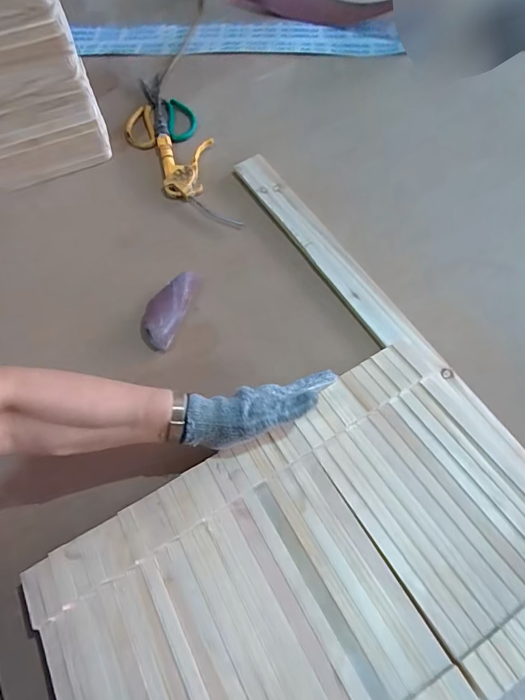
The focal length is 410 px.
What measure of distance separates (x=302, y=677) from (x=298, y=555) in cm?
9.7

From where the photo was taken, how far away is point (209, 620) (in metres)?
0.39

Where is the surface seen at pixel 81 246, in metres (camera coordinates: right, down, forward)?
(-0.301, -0.171, 0.676)

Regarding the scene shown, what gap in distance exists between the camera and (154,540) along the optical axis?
1.358 feet

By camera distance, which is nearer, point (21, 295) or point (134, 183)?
point (21, 295)

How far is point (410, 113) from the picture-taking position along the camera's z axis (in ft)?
2.46

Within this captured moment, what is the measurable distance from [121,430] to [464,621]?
35.5 centimetres

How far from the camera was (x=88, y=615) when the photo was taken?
15.23 inches

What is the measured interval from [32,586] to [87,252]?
487mm

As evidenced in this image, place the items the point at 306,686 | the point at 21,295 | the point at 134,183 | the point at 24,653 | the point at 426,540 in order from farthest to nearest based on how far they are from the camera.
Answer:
the point at 134,183, the point at 21,295, the point at 24,653, the point at 426,540, the point at 306,686

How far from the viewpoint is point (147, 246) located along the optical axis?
0.67 metres

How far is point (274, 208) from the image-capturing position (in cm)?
65.8

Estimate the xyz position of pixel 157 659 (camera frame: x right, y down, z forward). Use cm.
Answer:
(-9.6, 28.1, 36.9)

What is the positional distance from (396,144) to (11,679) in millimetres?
953

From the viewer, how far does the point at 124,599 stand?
1.293 feet

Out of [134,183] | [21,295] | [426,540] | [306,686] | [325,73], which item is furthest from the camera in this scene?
[325,73]

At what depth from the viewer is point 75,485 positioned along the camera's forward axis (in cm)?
48.1

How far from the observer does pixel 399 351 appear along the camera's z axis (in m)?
0.51

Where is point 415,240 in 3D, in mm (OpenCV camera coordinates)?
(229, -165, 639)

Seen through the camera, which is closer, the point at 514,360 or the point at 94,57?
the point at 514,360

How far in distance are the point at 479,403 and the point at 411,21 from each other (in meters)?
0.81

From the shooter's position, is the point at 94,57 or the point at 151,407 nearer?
the point at 151,407

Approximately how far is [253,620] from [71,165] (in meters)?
0.71
